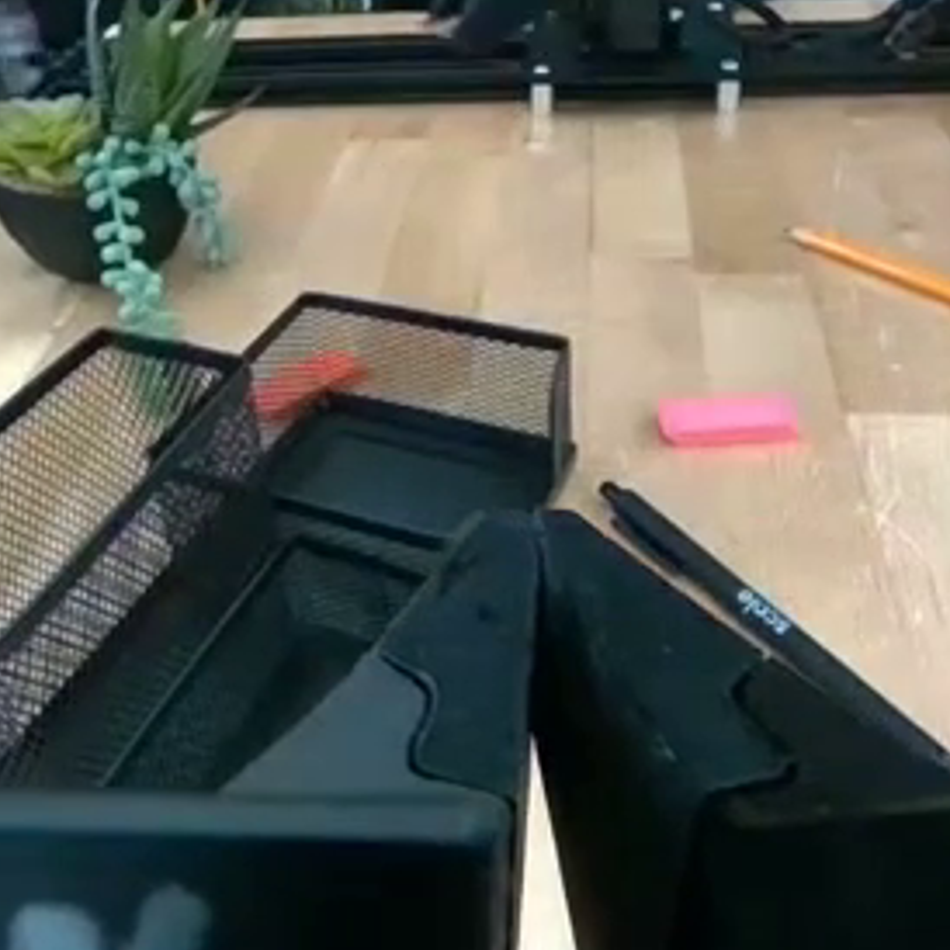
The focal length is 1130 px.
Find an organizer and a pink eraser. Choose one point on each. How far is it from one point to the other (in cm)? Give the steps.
Organizer: pixel (348, 455), depth ≈ 41.2 cm
Pink eraser: pixel (715, 421), depth ≈ 40.4 cm
Difference across the image ≈ 13.3 cm
Depth difference = 41.2 − 40.4 = 0.8 cm
Distance = √(difference across the image² + depth difference²) = √(13.3² + 0.8²) = 13.3 cm
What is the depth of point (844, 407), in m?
0.412
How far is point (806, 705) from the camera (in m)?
0.067
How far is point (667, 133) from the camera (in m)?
0.619
